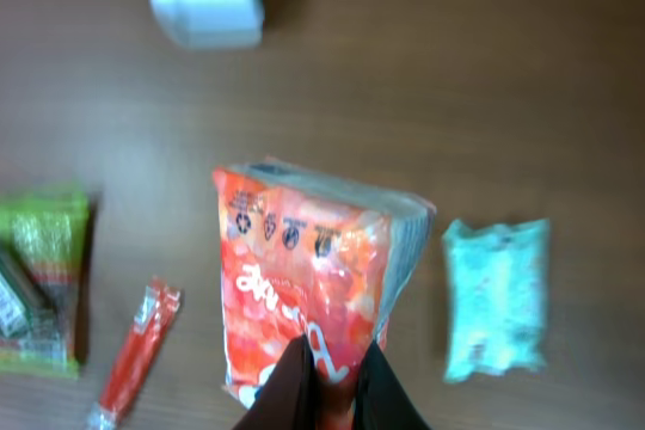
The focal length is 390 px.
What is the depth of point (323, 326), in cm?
7.9
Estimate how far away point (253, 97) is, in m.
0.378
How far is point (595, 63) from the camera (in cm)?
35.8
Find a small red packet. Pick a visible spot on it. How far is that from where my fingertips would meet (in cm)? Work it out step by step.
Where the fingertips would meet: at (334, 356), depth: about 9.5 cm
Small red packet: at (160, 306), depth: about 37.2 cm
Ahead = object depth - fingertip depth = 37.2 - 9.5 = 27.7 cm
Right of the fingertips: about -16.8 cm
Down from the fingertips: about 5.4 cm
Straight-line distance = sqrt(ahead^2 + right^2 + down^2) = sqrt(27.7^2 + (-16.8)^2 + 5.4^2) = 32.8 cm
